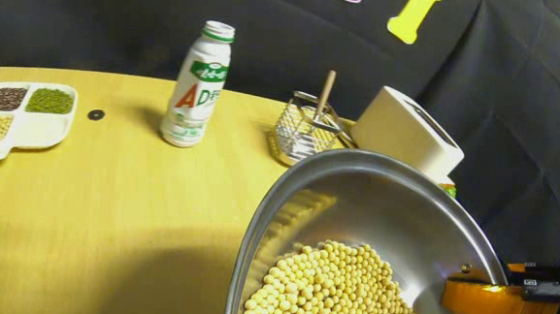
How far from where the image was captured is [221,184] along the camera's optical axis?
0.409m

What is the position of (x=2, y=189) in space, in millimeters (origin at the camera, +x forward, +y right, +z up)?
(225, -282, -30)

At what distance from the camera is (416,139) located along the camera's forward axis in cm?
58.1

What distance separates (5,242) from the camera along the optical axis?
18.8 cm

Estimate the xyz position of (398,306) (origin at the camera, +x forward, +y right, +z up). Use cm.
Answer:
(22.8, 11.5, -13.4)

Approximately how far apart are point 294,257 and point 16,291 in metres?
0.231

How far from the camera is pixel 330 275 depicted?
0.217m

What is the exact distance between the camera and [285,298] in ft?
0.596

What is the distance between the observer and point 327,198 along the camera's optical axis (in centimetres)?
21.8

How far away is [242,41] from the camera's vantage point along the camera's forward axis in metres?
0.672

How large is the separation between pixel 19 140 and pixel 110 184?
13.3cm

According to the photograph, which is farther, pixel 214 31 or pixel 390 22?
pixel 390 22

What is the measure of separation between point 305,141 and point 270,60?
12.74 inches

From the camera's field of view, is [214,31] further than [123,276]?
Yes

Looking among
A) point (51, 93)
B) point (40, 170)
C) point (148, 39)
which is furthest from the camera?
point (148, 39)

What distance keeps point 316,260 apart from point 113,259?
0.186 m

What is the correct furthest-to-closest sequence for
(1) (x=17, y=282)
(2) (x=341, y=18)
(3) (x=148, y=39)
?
(2) (x=341, y=18) → (3) (x=148, y=39) → (1) (x=17, y=282)

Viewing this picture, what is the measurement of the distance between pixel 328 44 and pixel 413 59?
0.400 m

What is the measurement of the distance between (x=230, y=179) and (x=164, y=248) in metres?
0.164

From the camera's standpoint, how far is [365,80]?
92.4 cm

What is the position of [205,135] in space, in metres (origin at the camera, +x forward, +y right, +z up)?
(0.487, -0.118, 0.041)

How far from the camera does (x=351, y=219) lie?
246 mm
